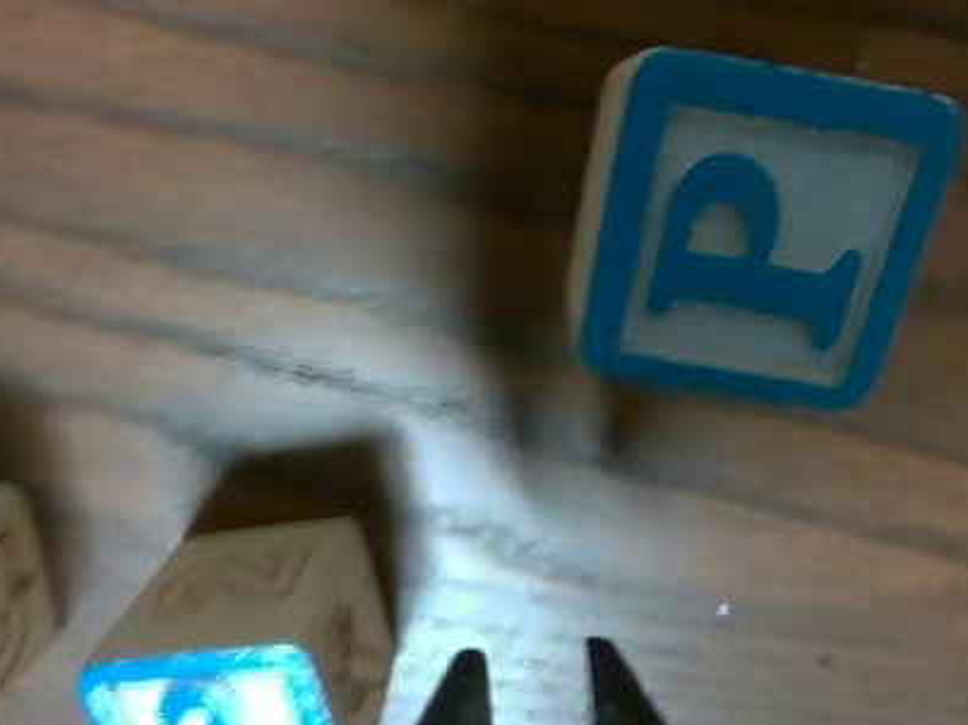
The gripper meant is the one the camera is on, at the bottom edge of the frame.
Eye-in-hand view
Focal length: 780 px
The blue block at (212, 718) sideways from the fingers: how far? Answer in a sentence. The lateral offset of the blue block at (212, 718) from the gripper fingertips is 37 millimetres left.
